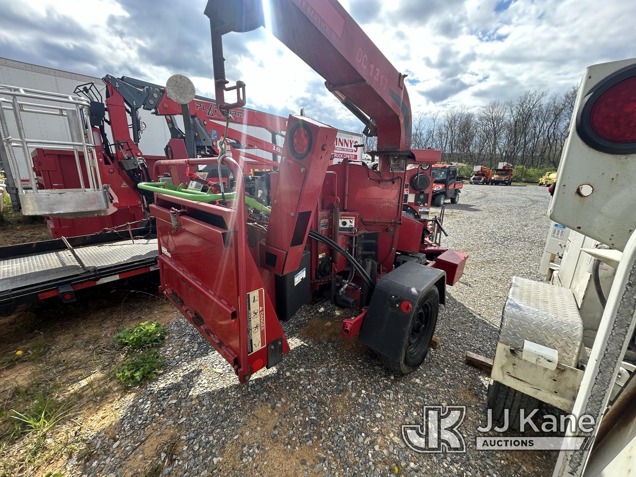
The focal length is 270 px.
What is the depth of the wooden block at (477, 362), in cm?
292.8
